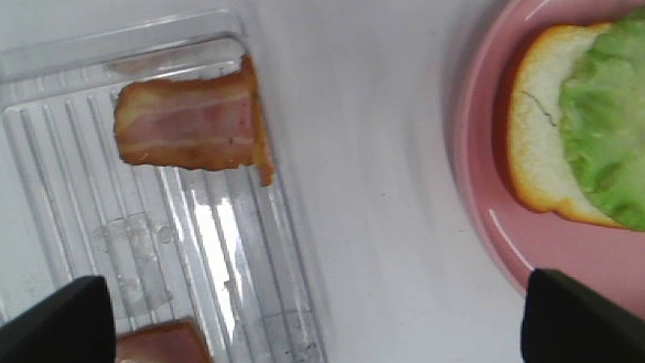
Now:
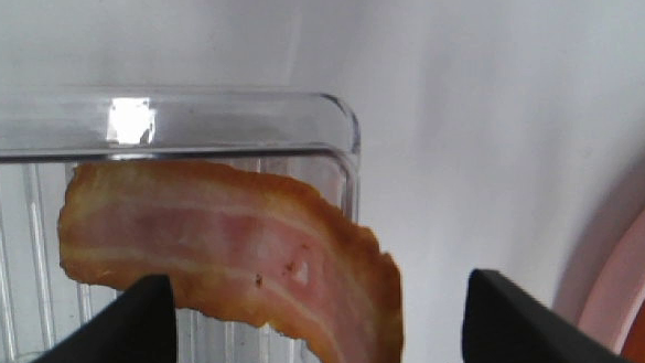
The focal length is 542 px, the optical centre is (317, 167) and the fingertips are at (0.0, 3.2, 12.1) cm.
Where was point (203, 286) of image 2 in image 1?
[201, 152]
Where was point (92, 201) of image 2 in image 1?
[129, 116]
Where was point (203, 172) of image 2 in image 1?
[187, 87]
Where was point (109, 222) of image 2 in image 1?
[141, 127]
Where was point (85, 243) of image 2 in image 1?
[130, 141]
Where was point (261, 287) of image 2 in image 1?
[232, 143]
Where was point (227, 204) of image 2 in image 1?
[204, 101]
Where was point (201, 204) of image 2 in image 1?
[189, 105]
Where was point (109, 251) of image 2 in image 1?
[145, 143]
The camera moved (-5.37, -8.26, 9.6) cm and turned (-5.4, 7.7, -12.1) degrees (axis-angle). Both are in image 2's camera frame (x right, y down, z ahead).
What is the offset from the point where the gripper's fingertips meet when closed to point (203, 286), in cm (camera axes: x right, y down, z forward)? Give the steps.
In image 1: (201, 152)
Lens distortion: small
Corrected for the turn = (201, 152) rotated by (5.4, -7.7, 12.1) degrees = (133, 66)
Parallax in y = 66 − 286 = -220 px
Pixels from centre = 66 − 167 = -101 px
Depth = (focal length × move down − pixels from centre × move ahead) ÷ parallax = (542 × (-8.26) − (-101) × 9.6) ÷ (-220) = (-4476.92 − (-969.6)) ÷ (-220) = -3507.32 ÷ (-220) = 15.9 cm
Right of the camera = (x − centre x) × depth ÷ focal length = (203 − 317) × 15.9 ÷ 542 = -3.3 cm
Down from the camera = (y − centre y) × depth ÷ focal length = (286 − 167) × 15.9 ÷ 542 = 3.5 cm
Offset = (right, down, depth) − fingertips = (-3.3, 3.5, 15.9) − (0.0, 3.2, 12.1) = (-3.3, 0.3, 3.8) cm
Would the fingertips close on that exact spot? no
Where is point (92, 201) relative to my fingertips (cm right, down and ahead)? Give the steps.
In image 1: (129, 116)
Lens distortion: small
Corrected for the turn = (129, 116) rotated by (5.4, -7.7, 12.1) degrees = (61, 10)
Parallax in y = 10 − 201 = -191 px
Pixels from centre = 10 − 167 = -157 px
Depth = (focal length × move down − pixels from centre × move ahead) ÷ parallax = (542 × (-8.26) − (-157) × 9.6) ÷ (-191) = (-4476.92 − (-1507.2)) ÷ (-191) = -2969.72 ÷ (-191) = 15.5 cm
Right of the camera = (x − centre x) × depth ÷ focal length = (92 − 317) × 15.5 ÷ 542 = -6.4 cm
Down from the camera = (y − centre y) × depth ÷ focal length = (201 − 167) × 15.5 ÷ 542 = 1.0 cm
Offset = (right, down, depth) − fingertips = (-6.4, 1.0, 15.5) − (0.0, 3.2, 12.1) = (-6.4, -2.2, 3.4) cm
Would the fingertips close on that exact spot? no
